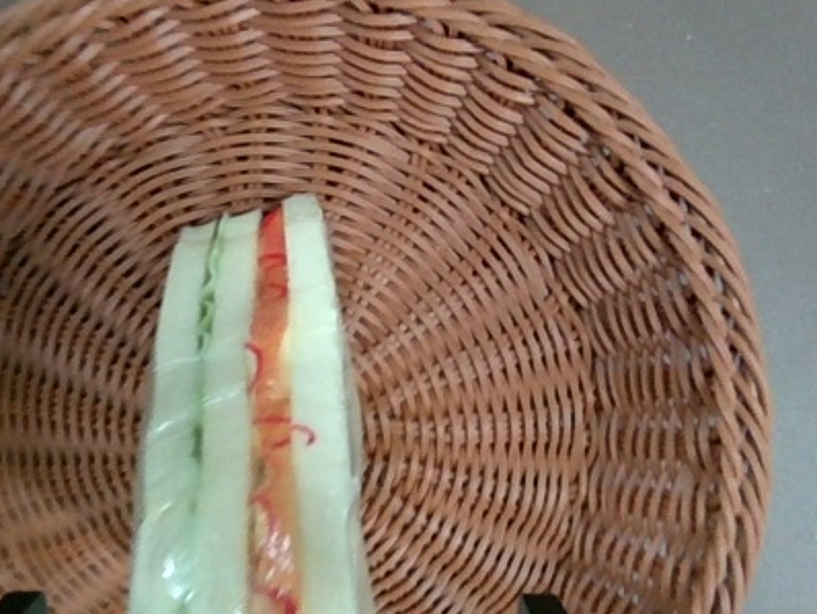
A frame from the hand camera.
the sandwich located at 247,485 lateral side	left
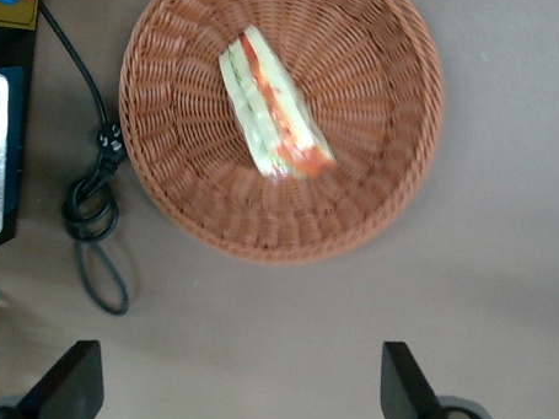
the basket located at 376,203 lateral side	right
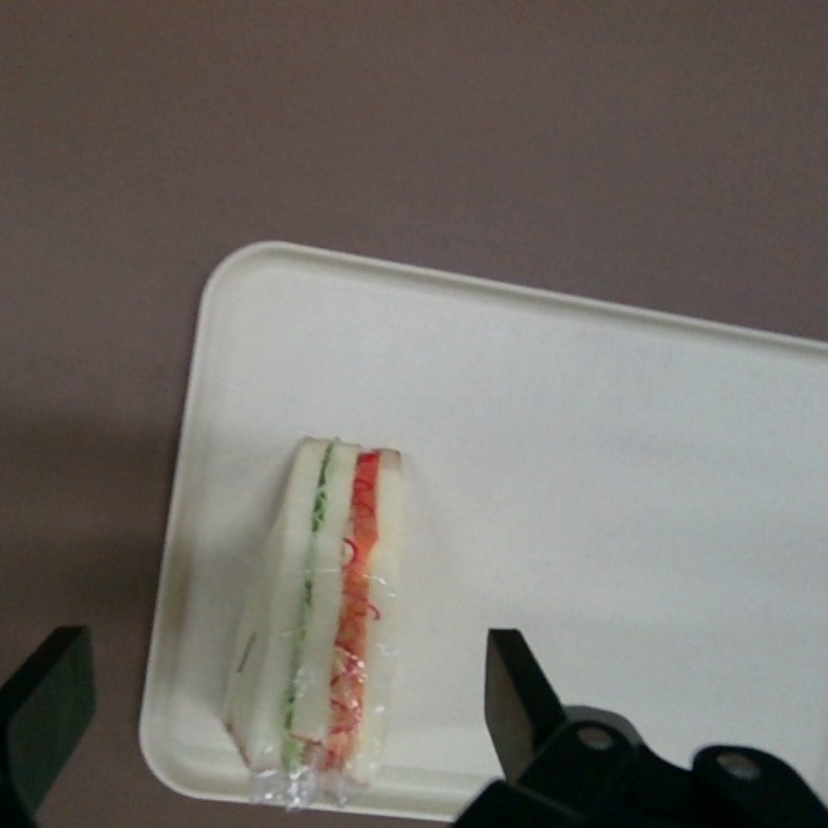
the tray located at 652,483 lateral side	right
